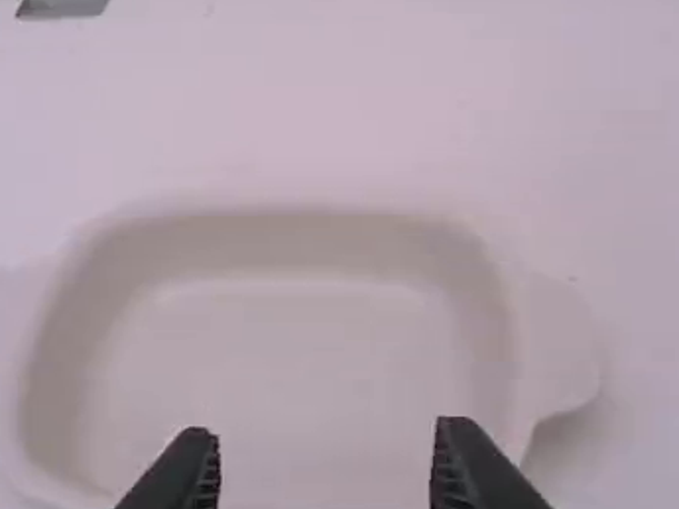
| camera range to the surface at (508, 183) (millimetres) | 392 |
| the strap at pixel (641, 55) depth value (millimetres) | not found |
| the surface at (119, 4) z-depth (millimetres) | 526 |
